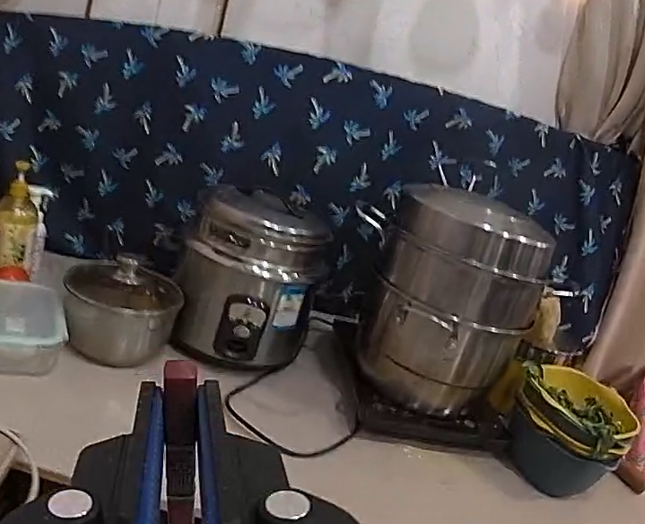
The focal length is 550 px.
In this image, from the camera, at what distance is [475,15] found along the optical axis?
1140 mm

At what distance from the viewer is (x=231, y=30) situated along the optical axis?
107.2 cm

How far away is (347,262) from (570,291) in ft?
1.62

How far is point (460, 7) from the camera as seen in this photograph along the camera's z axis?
44.48 inches

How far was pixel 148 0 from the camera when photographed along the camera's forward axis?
1024 millimetres

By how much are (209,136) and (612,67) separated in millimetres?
938

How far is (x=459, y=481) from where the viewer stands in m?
0.78

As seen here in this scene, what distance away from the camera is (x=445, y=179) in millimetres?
1114

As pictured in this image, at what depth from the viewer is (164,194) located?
1069 mm

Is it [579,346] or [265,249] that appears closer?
[265,249]

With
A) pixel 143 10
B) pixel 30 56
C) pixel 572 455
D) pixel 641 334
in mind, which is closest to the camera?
pixel 572 455

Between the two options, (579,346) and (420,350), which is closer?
(420,350)

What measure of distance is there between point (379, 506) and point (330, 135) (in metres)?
0.68

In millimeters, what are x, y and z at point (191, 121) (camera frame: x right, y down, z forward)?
(-245, -271, 1016)

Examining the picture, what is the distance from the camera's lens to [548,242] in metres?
0.80

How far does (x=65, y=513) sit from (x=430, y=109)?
1081 mm

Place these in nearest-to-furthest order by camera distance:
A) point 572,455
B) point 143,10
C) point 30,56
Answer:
point 572,455 < point 30,56 < point 143,10

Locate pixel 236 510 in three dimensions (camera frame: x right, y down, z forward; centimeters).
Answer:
(-1.2, 4.0, 8.2)

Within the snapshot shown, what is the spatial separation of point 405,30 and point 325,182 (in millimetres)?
393

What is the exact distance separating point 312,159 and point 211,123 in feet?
0.68

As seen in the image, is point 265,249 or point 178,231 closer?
point 265,249

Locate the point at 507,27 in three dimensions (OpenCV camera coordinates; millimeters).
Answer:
(458, -527, 1160)

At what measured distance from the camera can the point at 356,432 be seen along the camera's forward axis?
83.2cm
